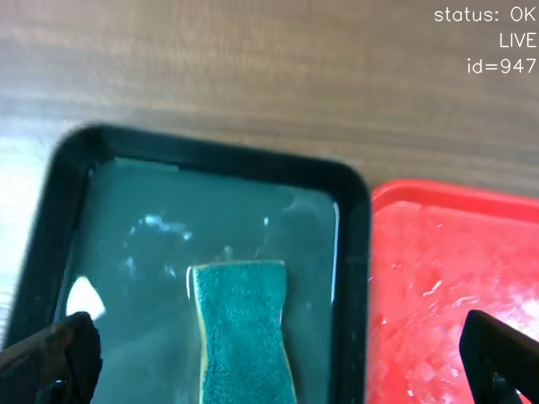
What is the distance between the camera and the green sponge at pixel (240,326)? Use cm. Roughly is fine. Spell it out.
Twenty centimetres
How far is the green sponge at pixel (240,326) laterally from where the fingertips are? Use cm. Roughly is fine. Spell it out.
Left two centimetres
